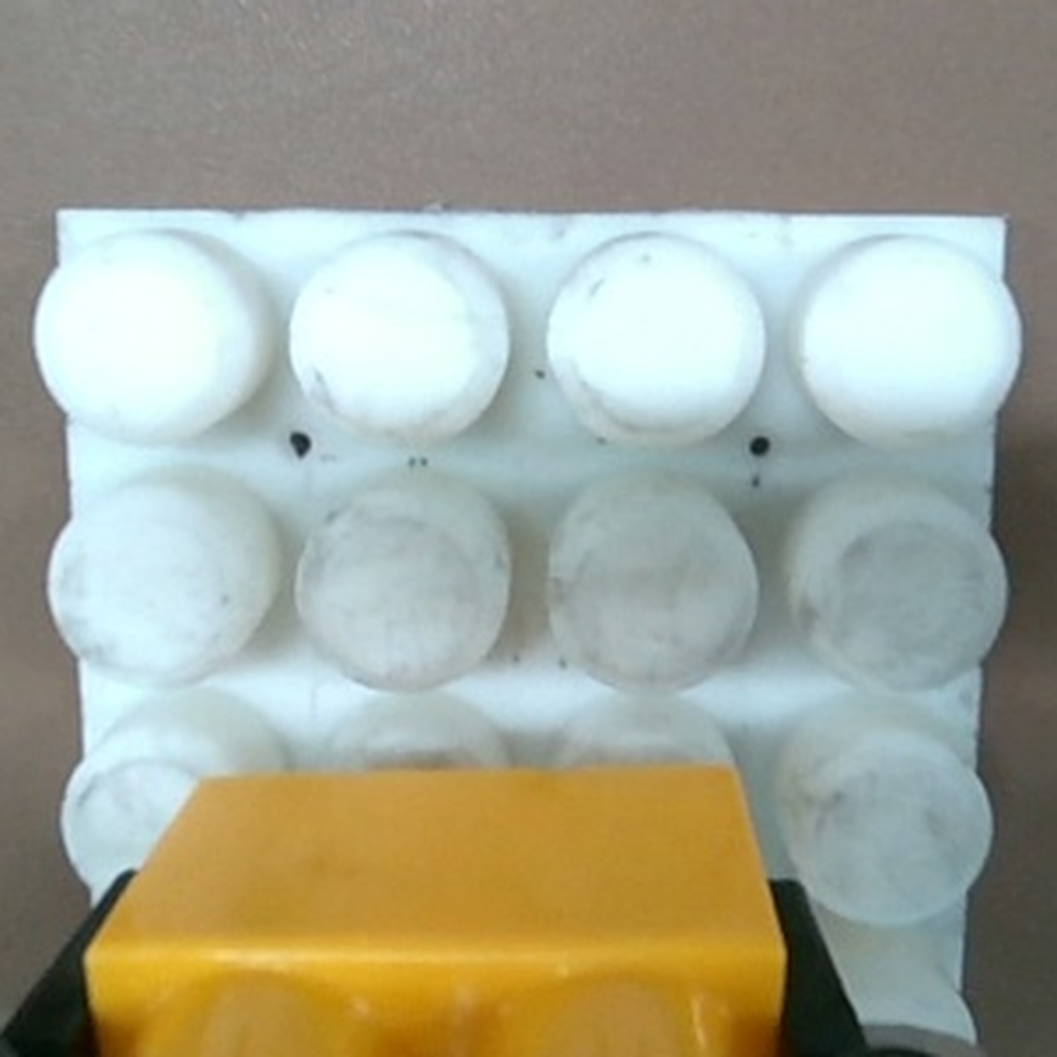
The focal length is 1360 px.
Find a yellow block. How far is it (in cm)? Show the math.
Pixel: (414, 1006)
Opposite edges: (92, 1008), (778, 1008)
Size in pixels = 778 - 92 = 686 px
Physical size ≈ 6.1 cm
Distance from the camera = focal length · physical size / size in pixels = 1360 · 6.1 / 686 = 12.1 cm
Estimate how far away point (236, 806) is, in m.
0.145
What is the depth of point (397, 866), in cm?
13.1
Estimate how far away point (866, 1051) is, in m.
0.117
